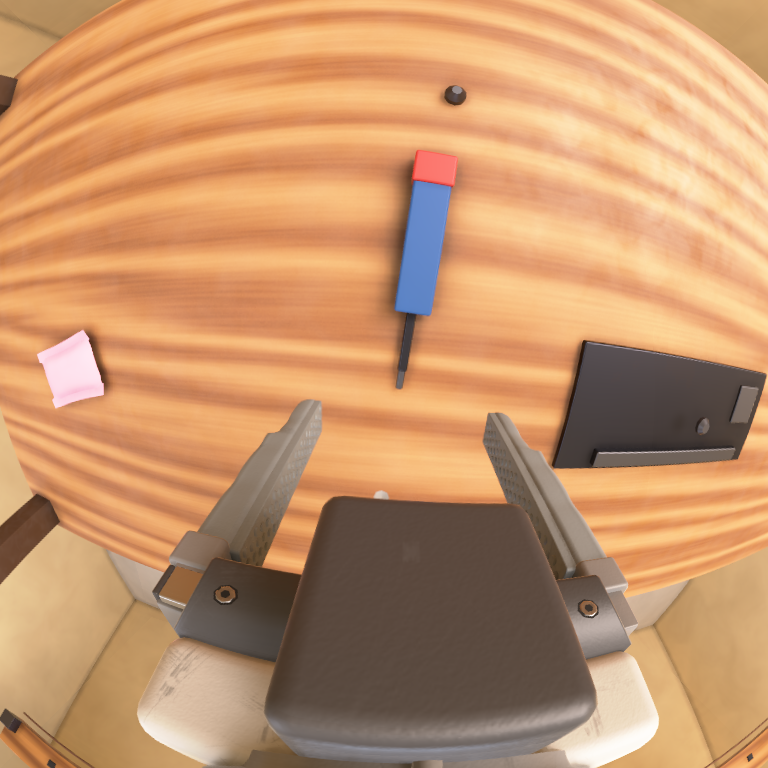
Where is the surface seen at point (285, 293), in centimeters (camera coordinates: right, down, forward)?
(-8.1, -7.5, 27.0)

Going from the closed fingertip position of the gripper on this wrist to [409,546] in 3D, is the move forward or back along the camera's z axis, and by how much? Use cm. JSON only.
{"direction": "back", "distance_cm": 12.8}

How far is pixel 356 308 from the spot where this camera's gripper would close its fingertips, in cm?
13.6

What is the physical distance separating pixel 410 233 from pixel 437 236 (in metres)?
0.020

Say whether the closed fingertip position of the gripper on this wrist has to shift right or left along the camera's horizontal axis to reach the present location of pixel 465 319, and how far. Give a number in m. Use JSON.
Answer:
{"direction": "right", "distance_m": 0.056}

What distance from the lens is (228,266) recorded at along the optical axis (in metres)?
0.264

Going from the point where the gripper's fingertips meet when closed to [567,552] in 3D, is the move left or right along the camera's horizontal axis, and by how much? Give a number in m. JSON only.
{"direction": "right", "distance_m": 0.039}

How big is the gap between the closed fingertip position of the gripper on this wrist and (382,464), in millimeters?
164

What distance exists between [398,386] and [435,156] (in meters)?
0.185

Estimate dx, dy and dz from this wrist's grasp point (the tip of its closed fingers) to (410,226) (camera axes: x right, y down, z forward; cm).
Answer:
(0.9, -13.2, 6.3)

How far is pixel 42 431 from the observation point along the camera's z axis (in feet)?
1.143

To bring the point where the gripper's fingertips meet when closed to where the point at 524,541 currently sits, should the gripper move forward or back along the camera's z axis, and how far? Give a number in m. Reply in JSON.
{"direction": "back", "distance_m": 0.127}

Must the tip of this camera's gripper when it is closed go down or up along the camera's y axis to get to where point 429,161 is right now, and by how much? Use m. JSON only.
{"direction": "up", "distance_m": 0.178}

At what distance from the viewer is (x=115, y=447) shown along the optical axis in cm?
34.0

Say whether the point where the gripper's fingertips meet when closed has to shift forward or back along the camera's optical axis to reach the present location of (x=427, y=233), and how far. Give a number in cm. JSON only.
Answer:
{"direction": "forward", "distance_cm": 6.4}

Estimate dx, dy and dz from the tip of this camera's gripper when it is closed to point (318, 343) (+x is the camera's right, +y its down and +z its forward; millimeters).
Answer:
(-65, -53, 116)

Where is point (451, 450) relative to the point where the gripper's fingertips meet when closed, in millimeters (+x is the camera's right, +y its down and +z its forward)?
(53, 43, 145)

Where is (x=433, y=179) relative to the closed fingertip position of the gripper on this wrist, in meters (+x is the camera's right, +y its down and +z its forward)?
(0.026, -0.165, 0.048)

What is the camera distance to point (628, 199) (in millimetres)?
222
